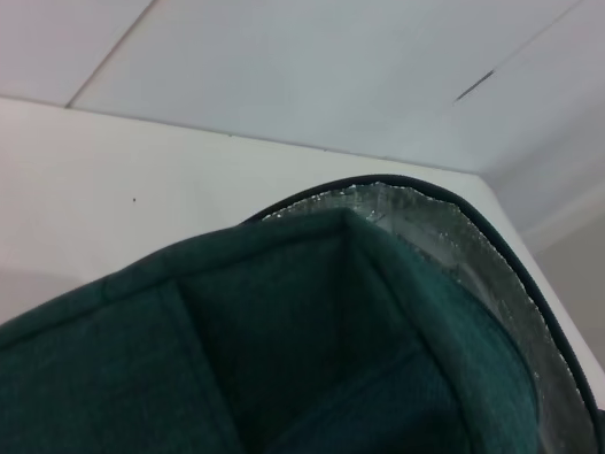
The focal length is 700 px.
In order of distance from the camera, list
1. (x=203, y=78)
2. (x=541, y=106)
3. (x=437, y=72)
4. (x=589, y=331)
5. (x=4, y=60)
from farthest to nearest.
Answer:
(x=589, y=331)
(x=541, y=106)
(x=437, y=72)
(x=203, y=78)
(x=4, y=60)

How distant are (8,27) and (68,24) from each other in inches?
1.13

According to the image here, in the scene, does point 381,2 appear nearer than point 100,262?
No

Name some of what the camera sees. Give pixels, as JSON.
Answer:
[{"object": "bag", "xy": [325, 347]}]

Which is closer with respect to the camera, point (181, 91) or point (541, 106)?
point (181, 91)

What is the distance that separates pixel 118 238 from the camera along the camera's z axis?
0.388 meters

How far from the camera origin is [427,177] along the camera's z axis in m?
0.764

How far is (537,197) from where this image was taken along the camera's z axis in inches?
42.94

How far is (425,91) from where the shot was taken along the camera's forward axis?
0.604m

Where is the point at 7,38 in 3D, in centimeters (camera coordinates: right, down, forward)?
(-14.6, -9.4, 34.9)

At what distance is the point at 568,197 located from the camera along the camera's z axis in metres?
1.162

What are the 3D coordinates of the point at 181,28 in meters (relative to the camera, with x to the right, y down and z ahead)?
(-0.068, -0.113, 0.396)

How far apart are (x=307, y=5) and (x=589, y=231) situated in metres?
1.119

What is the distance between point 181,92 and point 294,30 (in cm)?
8.2

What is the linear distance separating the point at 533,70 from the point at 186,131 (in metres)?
0.360

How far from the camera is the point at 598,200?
1.266 meters

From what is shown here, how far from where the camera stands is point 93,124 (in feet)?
1.396

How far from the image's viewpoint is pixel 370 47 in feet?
1.644
